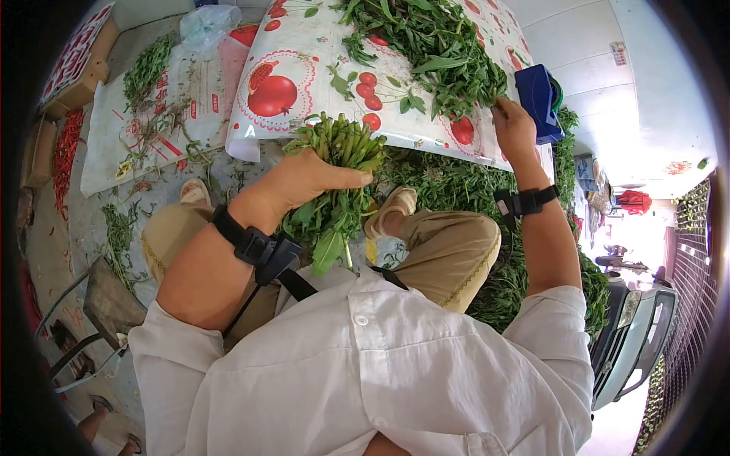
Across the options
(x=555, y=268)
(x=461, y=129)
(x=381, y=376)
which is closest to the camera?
(x=381, y=376)

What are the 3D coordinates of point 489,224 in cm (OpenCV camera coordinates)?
(25.7, -0.6, 45.2)

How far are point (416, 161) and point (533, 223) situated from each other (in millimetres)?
626

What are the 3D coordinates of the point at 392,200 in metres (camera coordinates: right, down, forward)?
(0.080, -0.094, 0.816)

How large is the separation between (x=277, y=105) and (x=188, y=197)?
1.678 ft

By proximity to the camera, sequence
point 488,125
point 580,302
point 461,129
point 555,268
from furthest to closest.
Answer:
1. point 488,125
2. point 461,129
3. point 555,268
4. point 580,302

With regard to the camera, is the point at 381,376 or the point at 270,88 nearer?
the point at 381,376

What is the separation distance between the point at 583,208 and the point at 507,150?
148.72 inches

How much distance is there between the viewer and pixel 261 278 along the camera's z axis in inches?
10.11

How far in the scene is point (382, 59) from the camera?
0.925ft

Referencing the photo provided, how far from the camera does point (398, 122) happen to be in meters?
0.29

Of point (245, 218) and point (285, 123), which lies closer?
point (245, 218)

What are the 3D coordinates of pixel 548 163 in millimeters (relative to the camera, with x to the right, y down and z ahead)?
(514, -185, 506)

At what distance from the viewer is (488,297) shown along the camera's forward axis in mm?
737

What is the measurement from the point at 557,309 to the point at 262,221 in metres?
0.36

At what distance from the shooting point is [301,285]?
0.38 metres

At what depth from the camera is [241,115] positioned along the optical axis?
217 millimetres

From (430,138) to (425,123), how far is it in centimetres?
2.4

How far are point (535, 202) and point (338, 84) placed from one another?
0.32m

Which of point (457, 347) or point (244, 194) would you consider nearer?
point (457, 347)

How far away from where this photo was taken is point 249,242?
212 millimetres

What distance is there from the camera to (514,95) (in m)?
0.43

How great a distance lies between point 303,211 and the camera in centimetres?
25.9
